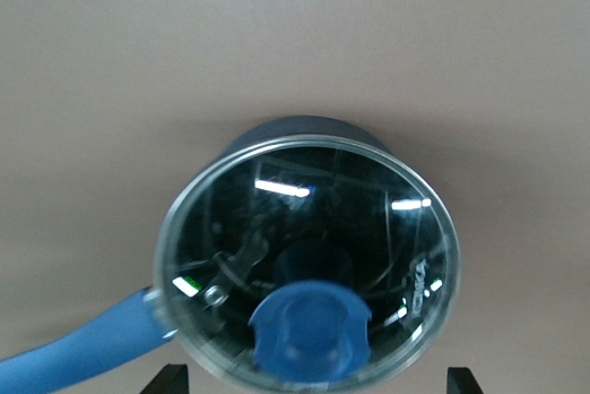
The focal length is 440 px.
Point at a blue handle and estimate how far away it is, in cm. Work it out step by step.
Location: (121, 334)
Endpoints: (59, 338), (80, 380)
Apparent span = sqrt((80 - 59)^2 + (380 - 338)^2) = 47 px
Actual span ≈ 2.7 cm
Depth = focal length * actual span / apparent span = 440 * 2.7 / 47 = 25.3 cm
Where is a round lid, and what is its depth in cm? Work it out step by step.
Location: (322, 217)
Endpoints: (155, 266), (458, 266)
Apparent span = 458 - 155 = 303 px
Actual span ≈ 17.3 cm
Depth = focal length * actual span / apparent span = 440 * 17.3 / 303 = 25.1 cm
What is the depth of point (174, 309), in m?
0.254
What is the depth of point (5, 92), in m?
0.278
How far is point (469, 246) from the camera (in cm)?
35.1
